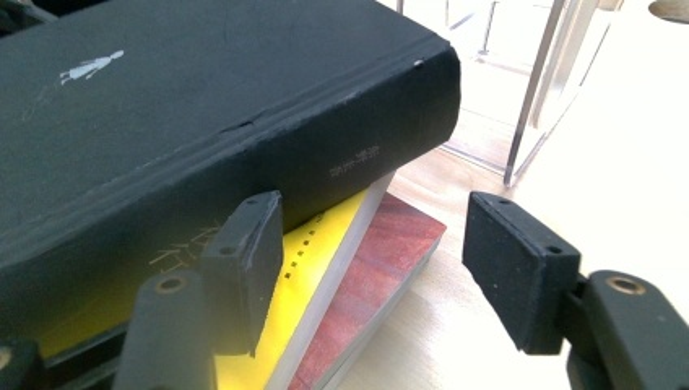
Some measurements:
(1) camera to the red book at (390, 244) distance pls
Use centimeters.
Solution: Looks like 12.8 centimeters.
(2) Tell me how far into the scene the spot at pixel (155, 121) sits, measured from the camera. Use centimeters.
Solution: That's 9.8 centimeters.
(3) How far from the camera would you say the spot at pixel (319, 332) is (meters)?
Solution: 0.113 meters from the camera.
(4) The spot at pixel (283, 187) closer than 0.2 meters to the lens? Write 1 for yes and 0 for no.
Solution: 1
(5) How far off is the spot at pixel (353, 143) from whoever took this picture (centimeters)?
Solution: I'd estimate 11.5 centimeters.
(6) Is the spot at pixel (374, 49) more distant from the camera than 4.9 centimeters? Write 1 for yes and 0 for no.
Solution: 1
